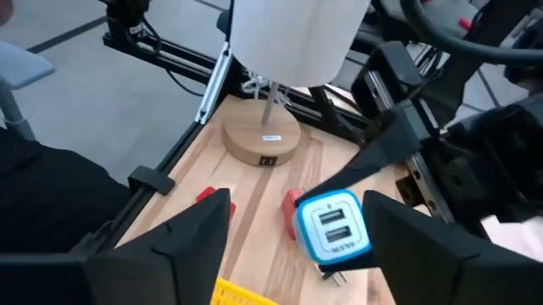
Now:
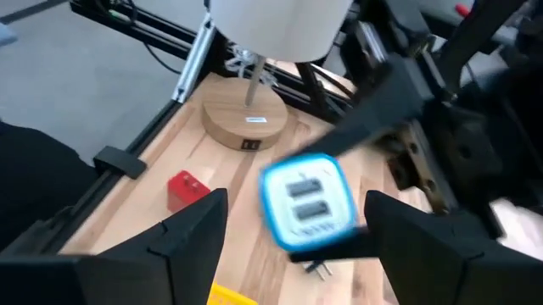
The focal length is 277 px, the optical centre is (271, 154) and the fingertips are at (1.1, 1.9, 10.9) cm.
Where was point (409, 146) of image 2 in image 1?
[413, 173]
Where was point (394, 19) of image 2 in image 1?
[395, 76]
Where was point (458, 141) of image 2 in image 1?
[451, 172]
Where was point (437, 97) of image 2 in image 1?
[433, 136]
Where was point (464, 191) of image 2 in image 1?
[458, 211]
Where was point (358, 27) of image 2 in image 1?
[366, 73]
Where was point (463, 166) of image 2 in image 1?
[456, 191]
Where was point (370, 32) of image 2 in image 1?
[376, 78]
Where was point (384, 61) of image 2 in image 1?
[389, 107]
